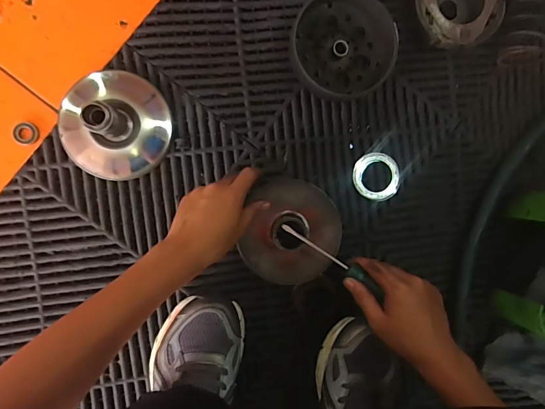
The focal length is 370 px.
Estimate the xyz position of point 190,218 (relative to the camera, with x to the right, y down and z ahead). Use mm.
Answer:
(-89, 15, 408)

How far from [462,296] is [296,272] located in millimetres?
227

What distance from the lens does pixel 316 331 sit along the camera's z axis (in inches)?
19.74

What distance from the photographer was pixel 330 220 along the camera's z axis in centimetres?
48.0

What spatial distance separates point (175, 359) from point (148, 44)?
0.386 m

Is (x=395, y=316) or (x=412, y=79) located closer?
(x=395, y=316)

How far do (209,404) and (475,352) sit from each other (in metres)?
0.369

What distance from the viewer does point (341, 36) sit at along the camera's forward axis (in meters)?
0.487

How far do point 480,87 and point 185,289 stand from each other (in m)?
0.488

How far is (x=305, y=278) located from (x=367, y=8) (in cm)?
35.5

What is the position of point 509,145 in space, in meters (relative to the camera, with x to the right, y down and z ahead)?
(0.332, -0.083, 0.509)

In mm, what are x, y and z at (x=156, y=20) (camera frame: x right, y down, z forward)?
(-145, -231, 467)

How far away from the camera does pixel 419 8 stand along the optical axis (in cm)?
46.8

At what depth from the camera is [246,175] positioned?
17.13 inches

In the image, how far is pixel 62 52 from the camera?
18.05 inches

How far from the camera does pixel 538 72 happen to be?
0.500 m

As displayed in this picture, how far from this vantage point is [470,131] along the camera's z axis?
1.679ft

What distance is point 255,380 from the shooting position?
500 millimetres

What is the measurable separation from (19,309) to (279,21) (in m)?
0.500

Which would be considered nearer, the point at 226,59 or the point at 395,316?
the point at 395,316

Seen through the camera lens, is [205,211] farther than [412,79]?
No
